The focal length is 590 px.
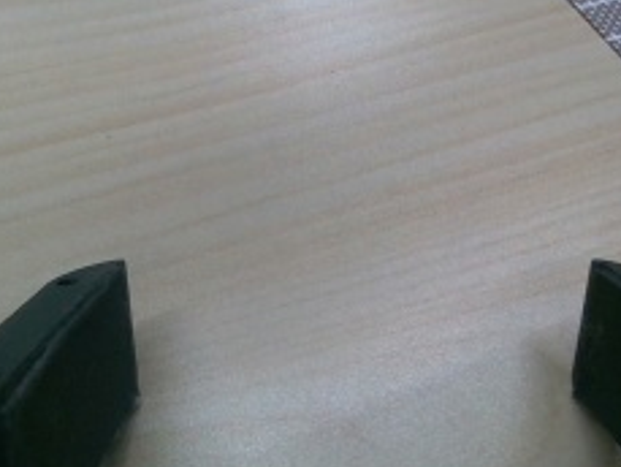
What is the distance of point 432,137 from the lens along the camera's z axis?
0.132 meters

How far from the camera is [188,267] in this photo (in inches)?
4.47

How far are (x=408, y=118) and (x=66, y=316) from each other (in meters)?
0.091

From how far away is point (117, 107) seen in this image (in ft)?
0.443

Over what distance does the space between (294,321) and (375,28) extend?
0.269ft

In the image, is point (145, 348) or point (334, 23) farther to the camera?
point (334, 23)

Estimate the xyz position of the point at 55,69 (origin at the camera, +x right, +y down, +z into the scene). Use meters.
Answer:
(-0.061, -0.039, 0.141)

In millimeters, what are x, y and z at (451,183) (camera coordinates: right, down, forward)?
(30, -10, 125)

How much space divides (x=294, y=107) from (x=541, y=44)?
0.064 m

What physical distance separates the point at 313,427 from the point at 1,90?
0.347 ft

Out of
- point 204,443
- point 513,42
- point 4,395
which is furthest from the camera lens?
point 513,42

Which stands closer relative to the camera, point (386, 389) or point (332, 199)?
point (386, 389)

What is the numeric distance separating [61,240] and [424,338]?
7.3 cm

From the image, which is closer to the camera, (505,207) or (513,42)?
(505,207)

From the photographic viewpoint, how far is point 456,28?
0.151m

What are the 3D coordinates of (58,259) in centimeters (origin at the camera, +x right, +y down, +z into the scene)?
(-4.9, 0.5, 11.4)

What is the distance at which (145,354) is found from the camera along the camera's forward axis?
0.105m

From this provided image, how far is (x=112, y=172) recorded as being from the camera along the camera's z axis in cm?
12.5

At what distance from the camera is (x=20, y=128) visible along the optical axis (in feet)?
0.430

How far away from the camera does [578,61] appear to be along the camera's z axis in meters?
0.145

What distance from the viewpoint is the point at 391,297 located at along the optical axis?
111mm

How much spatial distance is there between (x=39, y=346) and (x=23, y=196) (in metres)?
0.069

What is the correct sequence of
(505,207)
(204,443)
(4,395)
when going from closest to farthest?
(4,395) < (204,443) < (505,207)
